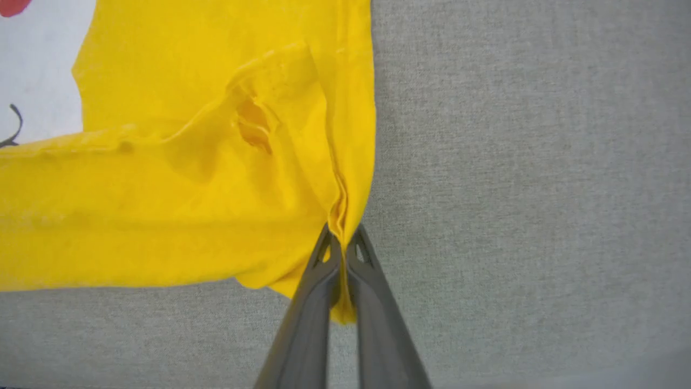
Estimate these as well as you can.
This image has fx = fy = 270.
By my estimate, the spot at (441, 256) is 0.131 metres from the camera.
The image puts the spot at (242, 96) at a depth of 0.118 metres.
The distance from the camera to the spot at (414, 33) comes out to 0.128 metres.
